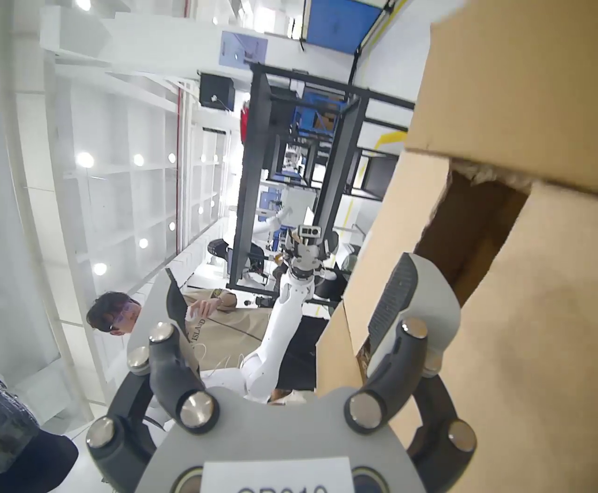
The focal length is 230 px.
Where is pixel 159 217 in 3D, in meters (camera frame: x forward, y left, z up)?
(5.125, 3.038, 0.774)

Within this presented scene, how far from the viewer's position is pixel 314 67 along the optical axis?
306.1 centimetres

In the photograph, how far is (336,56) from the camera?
3.020 m

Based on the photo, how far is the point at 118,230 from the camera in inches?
166.82

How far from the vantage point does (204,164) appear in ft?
18.349

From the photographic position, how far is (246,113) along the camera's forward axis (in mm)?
782

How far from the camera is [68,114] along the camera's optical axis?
9.635 feet

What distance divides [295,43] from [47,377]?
604.4 centimetres

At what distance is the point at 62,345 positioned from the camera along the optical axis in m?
3.385

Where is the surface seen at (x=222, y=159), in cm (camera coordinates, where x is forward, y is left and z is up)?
(561.0, 175.3, 228.6)

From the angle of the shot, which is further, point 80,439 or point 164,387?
point 80,439

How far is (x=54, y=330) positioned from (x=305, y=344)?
4.431 meters

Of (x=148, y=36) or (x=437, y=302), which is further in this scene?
(x=148, y=36)

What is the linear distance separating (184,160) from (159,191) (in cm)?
89.5

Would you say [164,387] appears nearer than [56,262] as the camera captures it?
Yes

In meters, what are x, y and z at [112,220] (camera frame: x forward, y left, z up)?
(4.046, 3.274, 0.573)

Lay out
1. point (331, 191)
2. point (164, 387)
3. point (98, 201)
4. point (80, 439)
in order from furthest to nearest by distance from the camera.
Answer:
point (98, 201) → point (331, 191) → point (80, 439) → point (164, 387)

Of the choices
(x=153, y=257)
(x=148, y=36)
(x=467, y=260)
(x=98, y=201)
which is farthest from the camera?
(x=153, y=257)

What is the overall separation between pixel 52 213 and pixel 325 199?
3977 millimetres

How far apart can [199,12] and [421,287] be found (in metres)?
5.633

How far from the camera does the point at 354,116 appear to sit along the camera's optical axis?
717 mm

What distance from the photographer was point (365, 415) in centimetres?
5.6

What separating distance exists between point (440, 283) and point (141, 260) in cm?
586.6
